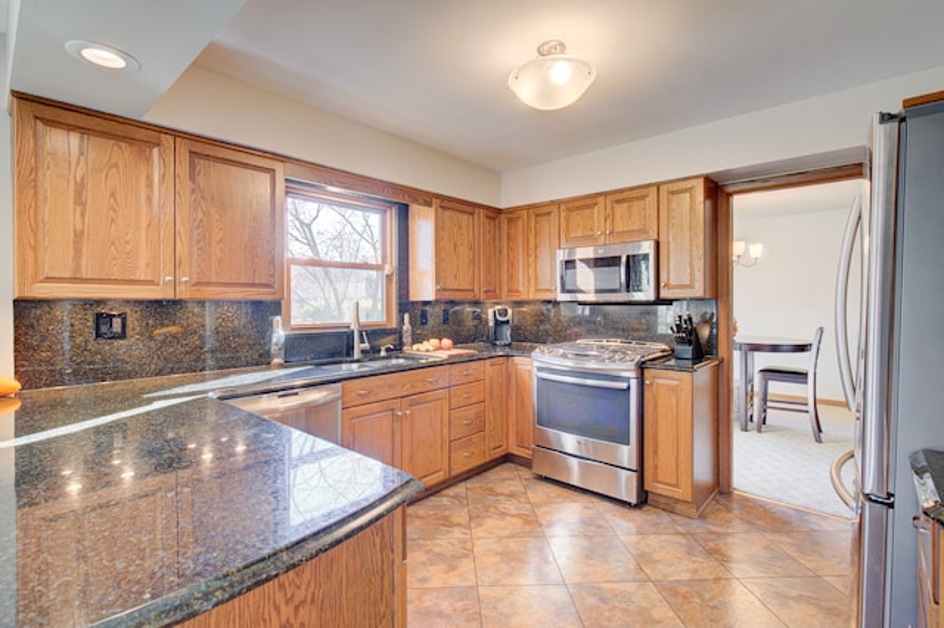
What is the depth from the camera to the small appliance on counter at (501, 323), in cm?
403.9
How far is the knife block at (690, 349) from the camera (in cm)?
287.5
